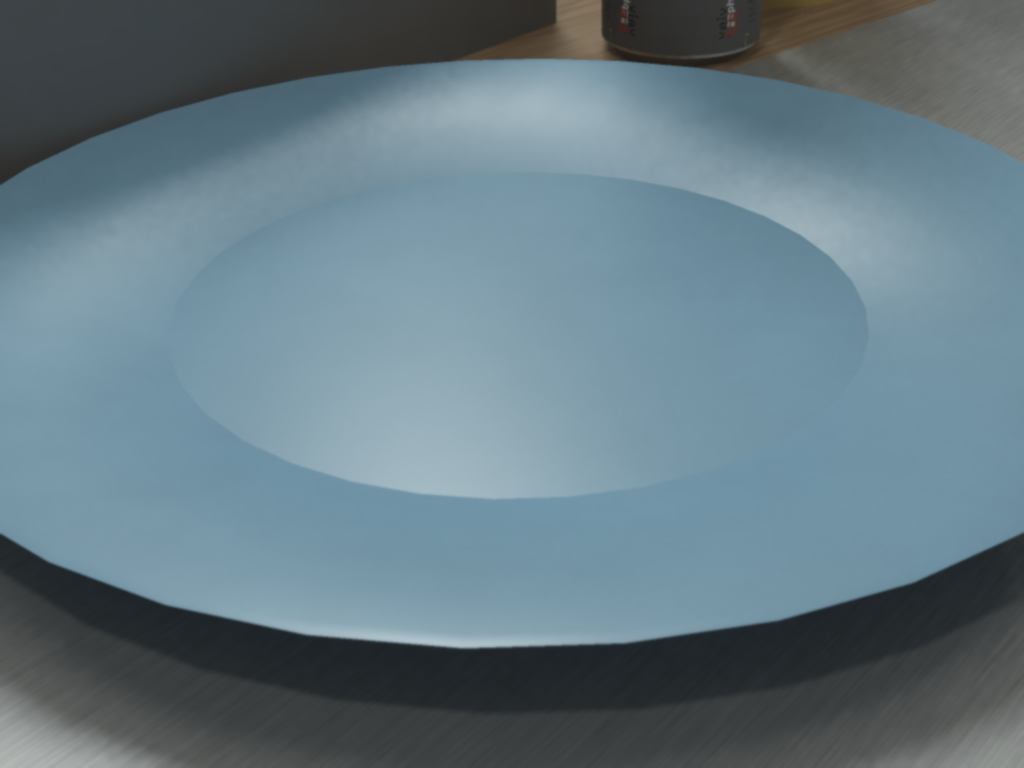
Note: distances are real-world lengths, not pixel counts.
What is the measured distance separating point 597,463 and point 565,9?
12.10 inches

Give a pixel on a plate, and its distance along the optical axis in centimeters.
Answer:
[514, 352], 32.1 centimeters

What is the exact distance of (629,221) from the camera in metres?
0.38

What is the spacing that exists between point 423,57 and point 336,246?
0.14 metres

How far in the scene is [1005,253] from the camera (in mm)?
339

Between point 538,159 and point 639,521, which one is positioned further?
point 538,159

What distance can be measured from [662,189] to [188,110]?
132 mm

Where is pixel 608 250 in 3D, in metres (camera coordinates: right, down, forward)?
(0.023, -0.032, 0.363)

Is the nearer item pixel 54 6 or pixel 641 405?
pixel 641 405

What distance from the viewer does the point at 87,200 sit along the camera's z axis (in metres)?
0.37

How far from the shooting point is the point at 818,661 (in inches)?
9.47

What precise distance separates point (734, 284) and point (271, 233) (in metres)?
0.12

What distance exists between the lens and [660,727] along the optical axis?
0.748 ft

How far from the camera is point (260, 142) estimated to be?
407mm

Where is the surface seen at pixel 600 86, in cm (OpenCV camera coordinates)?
(2.5, -8.5, 43.5)

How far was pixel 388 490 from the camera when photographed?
27.6 cm

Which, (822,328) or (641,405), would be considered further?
(822,328)

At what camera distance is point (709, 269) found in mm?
354
